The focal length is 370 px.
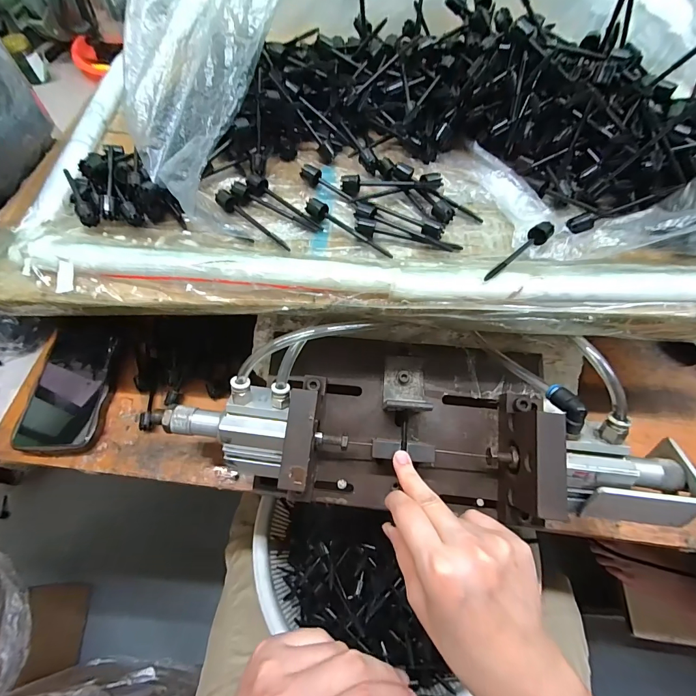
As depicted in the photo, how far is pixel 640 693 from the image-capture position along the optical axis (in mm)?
890

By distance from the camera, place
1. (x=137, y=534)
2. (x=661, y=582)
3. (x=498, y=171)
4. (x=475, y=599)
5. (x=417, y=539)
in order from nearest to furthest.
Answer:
(x=475, y=599), (x=417, y=539), (x=498, y=171), (x=661, y=582), (x=137, y=534)

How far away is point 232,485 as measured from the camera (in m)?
0.34

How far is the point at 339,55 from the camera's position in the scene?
347 mm

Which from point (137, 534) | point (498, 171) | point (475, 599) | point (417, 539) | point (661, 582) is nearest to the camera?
point (475, 599)

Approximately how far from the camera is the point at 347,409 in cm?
33.5

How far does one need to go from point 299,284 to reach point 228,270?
0.178ft

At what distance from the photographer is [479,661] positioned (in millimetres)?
200

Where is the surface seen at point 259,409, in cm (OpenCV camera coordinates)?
(-6.8, 4.7, 28.1)

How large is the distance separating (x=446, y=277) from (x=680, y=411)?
311 millimetres

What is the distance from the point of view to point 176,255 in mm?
279

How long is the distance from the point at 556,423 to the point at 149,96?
1.314ft

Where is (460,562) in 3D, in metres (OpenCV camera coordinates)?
(0.061, 0.117, 0.205)

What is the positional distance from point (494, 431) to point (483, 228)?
0.576ft

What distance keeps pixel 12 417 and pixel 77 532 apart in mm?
983

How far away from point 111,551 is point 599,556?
1.32 meters

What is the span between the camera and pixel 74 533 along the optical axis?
42.28 inches

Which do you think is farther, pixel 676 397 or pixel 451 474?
pixel 676 397

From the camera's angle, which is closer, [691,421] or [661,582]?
[691,421]

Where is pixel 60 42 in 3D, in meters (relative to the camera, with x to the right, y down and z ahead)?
(-0.555, -0.588, 0.683)

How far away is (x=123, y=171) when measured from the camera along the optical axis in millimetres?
298

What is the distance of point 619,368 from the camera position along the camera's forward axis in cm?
41.3

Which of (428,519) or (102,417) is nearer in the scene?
(428,519)
